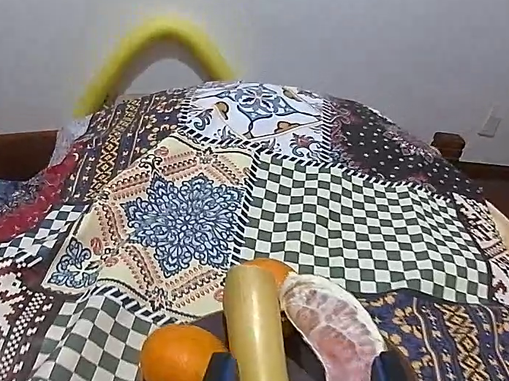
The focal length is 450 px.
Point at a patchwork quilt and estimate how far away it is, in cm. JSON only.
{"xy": [4, 309], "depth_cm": 29.5}
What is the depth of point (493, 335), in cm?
37.9
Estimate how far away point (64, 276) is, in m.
0.353
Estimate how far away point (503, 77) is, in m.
1.542
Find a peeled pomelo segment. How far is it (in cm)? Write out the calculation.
Location: (333, 322)
Edges: (315, 354), (374, 324)
Apparent size = √((374 - 315)² + (354 - 324)²) = 66 px
Real size ≈ 4.7 cm
Distance = focal length · real size / apparent size = 450 · 4.7 / 66 = 32.0 cm
